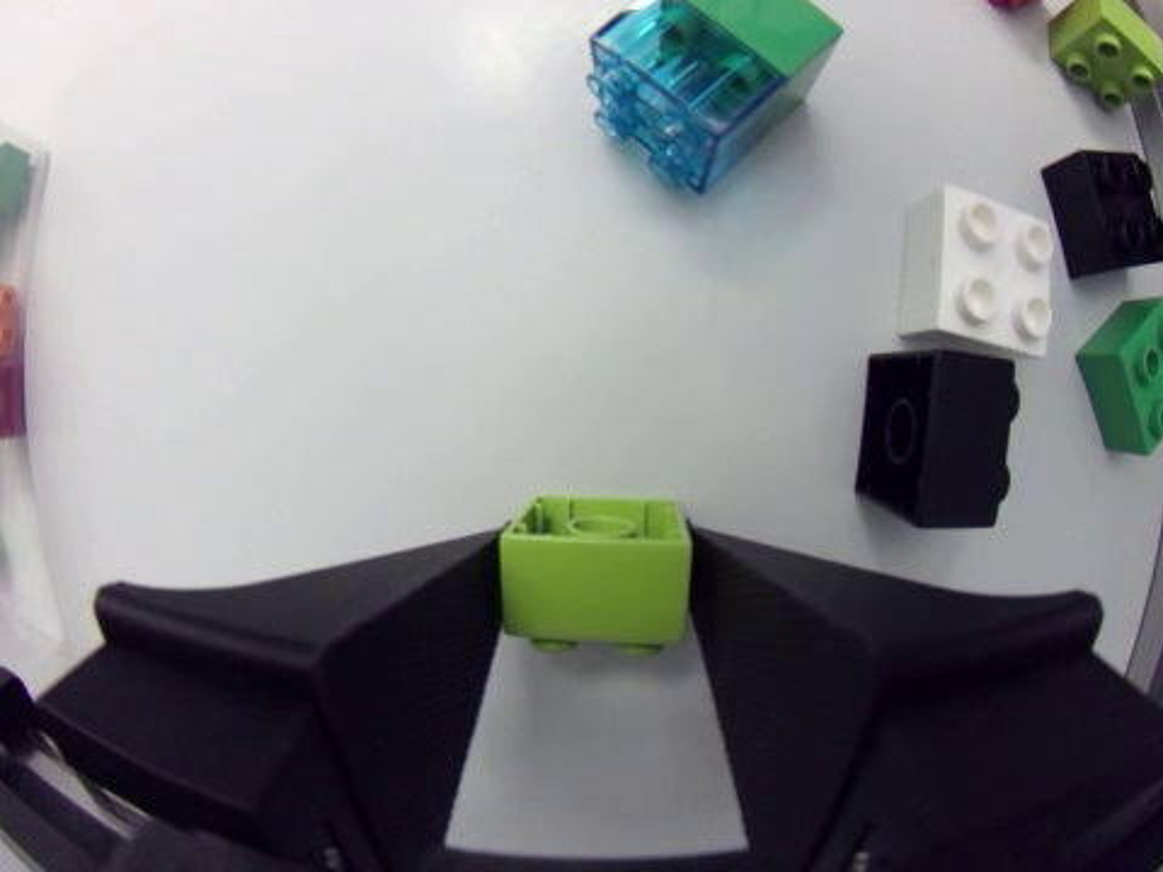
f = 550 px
The range from the camera to the lime brick at (594, 563) is 8.6 cm.
Width-wise, the lime brick at (594, 563) comes in at 3.1 cm.
